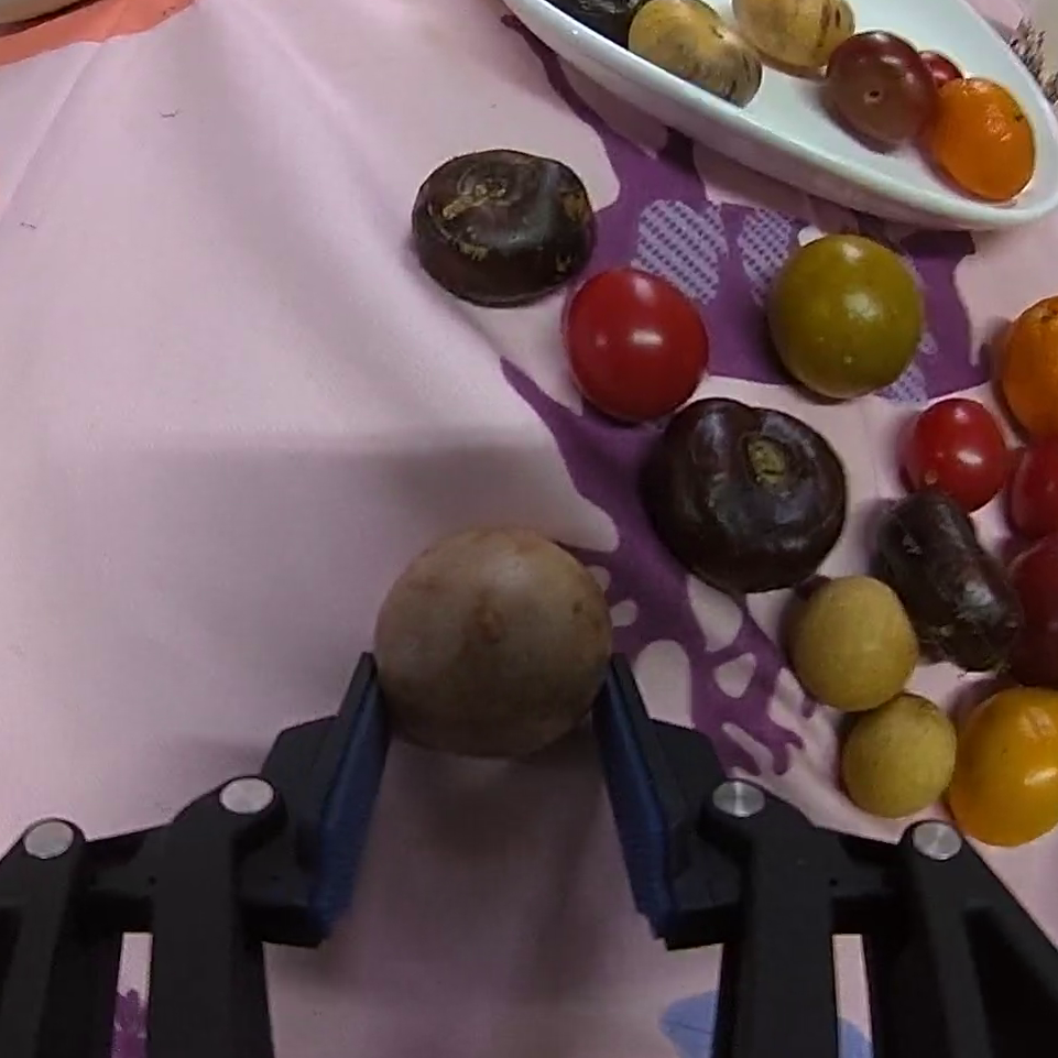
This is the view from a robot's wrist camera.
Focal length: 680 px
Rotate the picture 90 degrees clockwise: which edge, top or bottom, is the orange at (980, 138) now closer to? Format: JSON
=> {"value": "bottom"}
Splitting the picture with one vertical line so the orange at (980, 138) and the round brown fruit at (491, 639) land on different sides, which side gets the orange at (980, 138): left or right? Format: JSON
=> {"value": "right"}
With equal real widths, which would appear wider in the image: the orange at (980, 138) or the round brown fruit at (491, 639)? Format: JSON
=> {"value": "the round brown fruit"}
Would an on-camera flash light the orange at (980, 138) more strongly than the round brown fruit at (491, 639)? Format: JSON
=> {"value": "no"}
